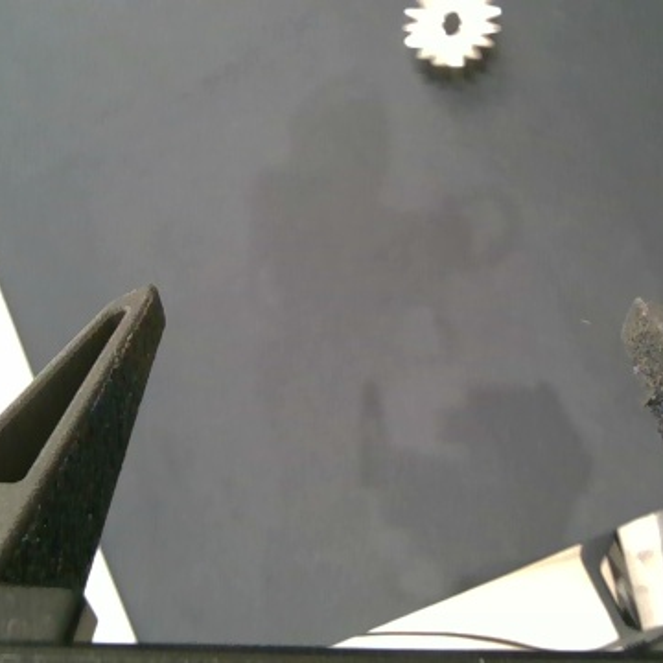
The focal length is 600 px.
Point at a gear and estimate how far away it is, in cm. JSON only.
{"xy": [452, 28], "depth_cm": 35.8}
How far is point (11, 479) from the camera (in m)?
0.082
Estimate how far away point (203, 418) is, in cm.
40.0
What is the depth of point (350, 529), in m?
0.376
